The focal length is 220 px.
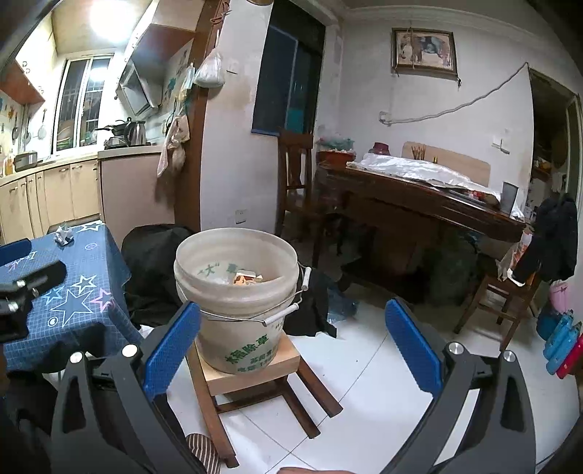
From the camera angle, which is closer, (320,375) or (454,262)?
(320,375)

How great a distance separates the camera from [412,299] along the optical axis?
100.6 cm

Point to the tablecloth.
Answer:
(73, 288)

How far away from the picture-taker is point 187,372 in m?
0.674

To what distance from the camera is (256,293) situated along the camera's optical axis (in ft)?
1.096

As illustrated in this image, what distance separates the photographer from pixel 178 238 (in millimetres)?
1008

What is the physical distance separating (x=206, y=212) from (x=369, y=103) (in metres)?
1.662

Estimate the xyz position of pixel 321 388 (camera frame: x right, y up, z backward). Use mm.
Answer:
(74, -388, -491)

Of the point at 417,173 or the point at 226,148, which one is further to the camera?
the point at 226,148

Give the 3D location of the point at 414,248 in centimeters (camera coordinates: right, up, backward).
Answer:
(62.4, -3.9, -102.9)

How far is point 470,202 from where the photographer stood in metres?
0.536

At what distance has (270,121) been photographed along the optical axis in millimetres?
1454

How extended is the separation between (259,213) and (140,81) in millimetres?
1605

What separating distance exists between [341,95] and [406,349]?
2307 mm

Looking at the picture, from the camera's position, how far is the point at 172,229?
1033mm

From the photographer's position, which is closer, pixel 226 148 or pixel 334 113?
pixel 226 148

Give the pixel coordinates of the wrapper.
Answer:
(64, 235)

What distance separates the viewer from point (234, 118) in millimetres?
1179

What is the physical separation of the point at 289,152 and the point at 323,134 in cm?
40.3
